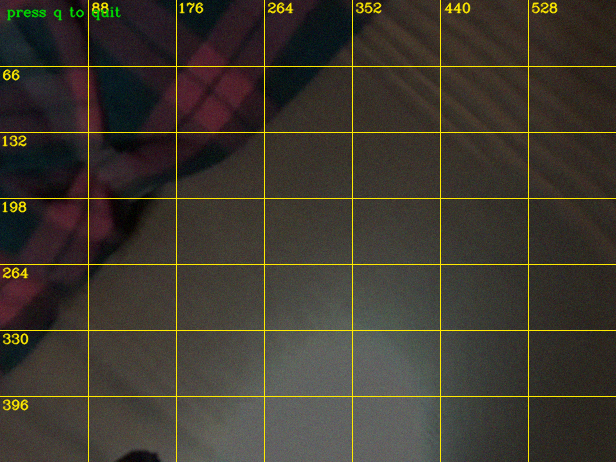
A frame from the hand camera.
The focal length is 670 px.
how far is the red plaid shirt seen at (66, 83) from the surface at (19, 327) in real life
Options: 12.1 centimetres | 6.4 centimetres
12.1 centimetres
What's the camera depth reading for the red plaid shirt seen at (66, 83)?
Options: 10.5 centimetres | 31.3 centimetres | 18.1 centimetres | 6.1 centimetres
31.3 centimetres
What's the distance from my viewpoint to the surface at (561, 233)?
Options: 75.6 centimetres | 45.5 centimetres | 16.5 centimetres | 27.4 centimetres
27.4 centimetres
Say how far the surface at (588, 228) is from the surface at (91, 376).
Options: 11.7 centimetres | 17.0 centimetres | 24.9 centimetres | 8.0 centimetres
24.9 centimetres
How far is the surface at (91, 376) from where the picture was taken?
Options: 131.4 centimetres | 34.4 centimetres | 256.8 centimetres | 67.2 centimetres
34.4 centimetres
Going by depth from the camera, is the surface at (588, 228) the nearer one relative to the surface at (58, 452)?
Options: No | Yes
Yes
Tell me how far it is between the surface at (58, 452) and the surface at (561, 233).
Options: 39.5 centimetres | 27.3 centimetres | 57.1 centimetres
27.3 centimetres
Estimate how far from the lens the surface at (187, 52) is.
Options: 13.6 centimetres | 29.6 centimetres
29.6 centimetres
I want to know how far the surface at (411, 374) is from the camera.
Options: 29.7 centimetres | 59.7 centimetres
29.7 centimetres
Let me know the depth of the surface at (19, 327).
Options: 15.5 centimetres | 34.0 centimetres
34.0 centimetres
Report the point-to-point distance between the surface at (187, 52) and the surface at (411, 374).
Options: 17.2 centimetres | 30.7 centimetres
17.2 centimetres
